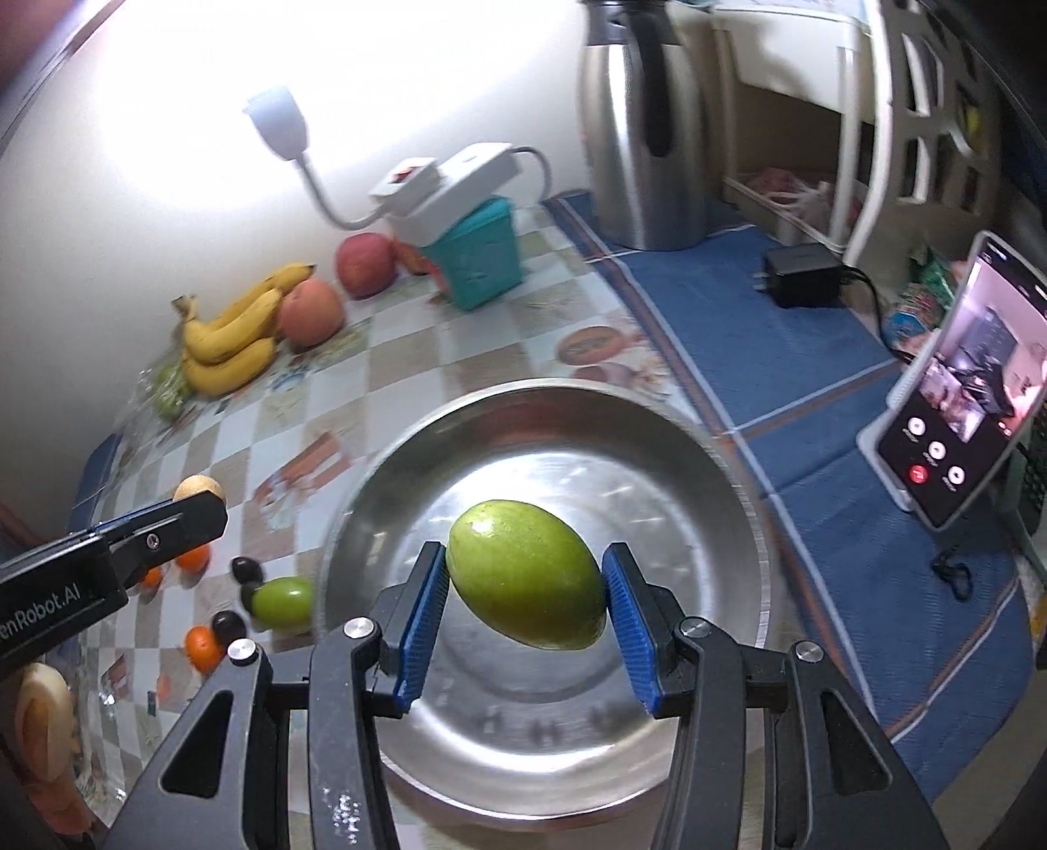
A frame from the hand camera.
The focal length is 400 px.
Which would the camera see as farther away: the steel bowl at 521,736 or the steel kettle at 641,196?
steel kettle

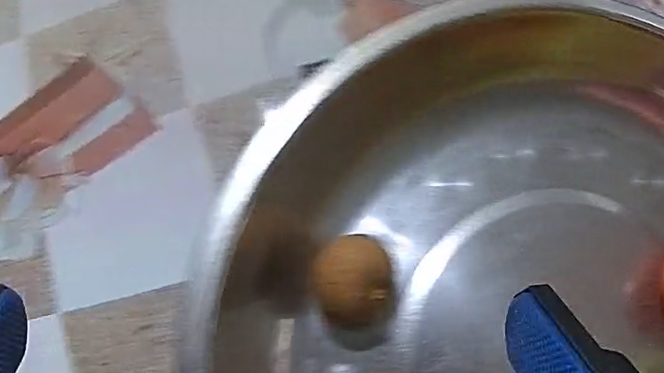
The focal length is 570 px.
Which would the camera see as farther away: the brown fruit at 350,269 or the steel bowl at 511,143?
steel bowl

